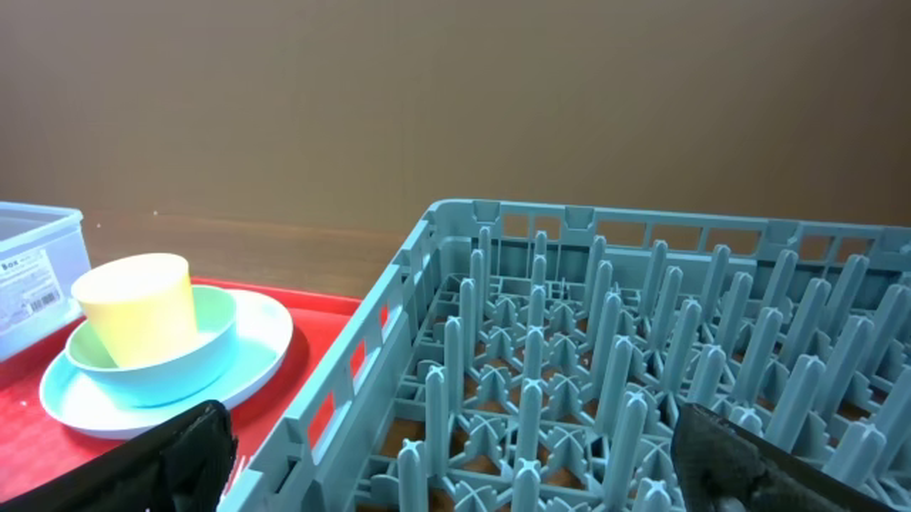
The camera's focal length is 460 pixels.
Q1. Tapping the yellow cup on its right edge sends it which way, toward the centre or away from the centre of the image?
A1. away from the centre

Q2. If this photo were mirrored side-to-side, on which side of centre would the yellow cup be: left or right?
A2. right

